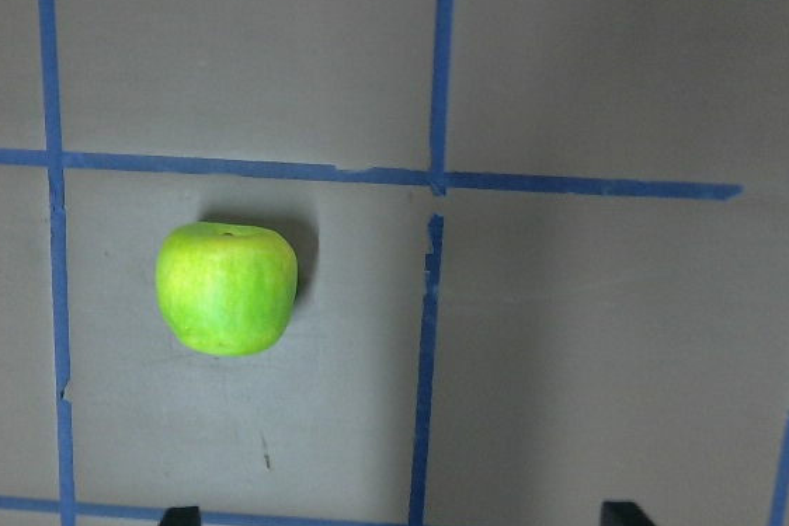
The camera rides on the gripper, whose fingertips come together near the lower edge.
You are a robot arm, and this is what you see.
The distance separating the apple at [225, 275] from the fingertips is 0.209m.
